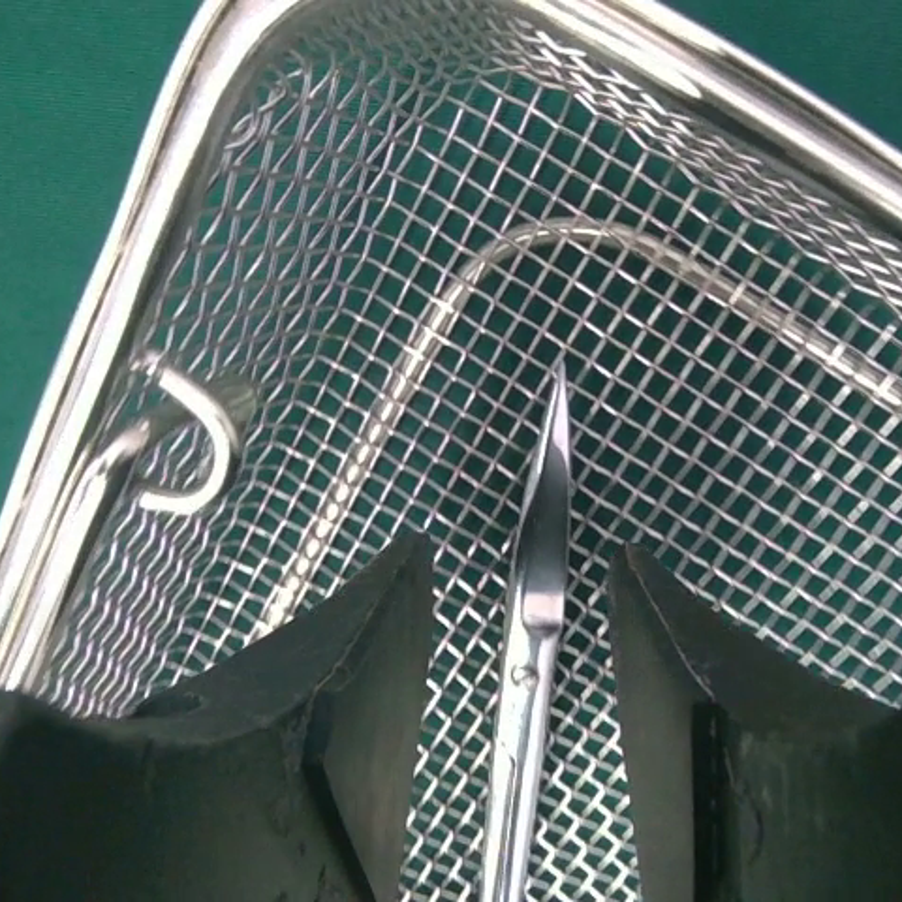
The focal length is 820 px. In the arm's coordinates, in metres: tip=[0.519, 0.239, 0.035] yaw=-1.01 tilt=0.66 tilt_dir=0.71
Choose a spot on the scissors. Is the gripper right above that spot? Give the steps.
Scissors: at (540, 559)
Spot straight below the gripper: (518, 554)
Gap right in the image: about 0.004 m
Gap up in the image: about 0.000 m
Image right, in the arm's axes = (cos(yaw), sin(yaw)) = (cos(-1.01), sin(-1.01)) = (0.532, -0.847)
Image up, in the arm's axes = (-sin(yaw), cos(yaw)) = (0.847, 0.532)
Move = gap right * image right + gap up * image up = 0.004 * (0.532, -0.847) + 0.000 * (0.847, 0.532) = (0.002, -0.003) m
Target = tip + move = (0.519, 0.239) + (0.002, -0.003) = (0.521, 0.236) m
Length of the move = sqrt(0.002^2 + (-0.003)^2) = 0.004 m
Lined up (within 0.02 m)? 0.004 < 0.02, so yes
